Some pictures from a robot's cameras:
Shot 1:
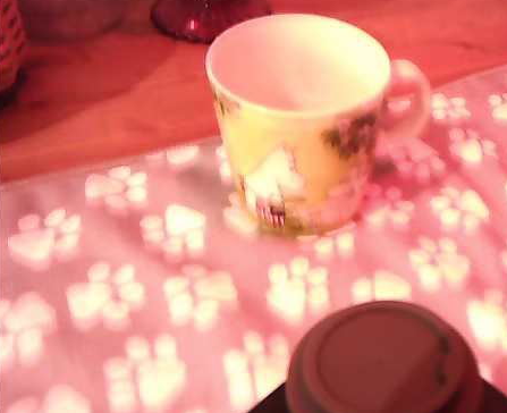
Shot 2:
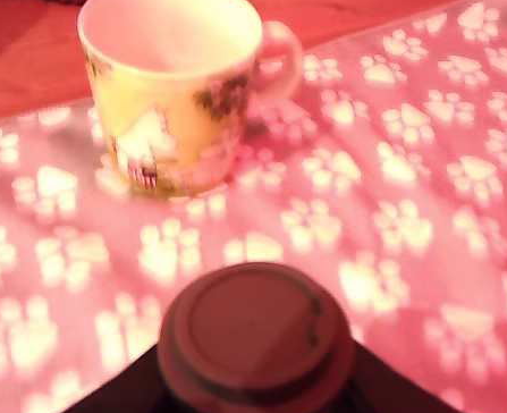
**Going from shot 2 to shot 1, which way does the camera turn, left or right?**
left

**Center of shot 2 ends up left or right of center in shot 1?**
right

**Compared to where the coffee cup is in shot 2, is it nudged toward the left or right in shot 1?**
right

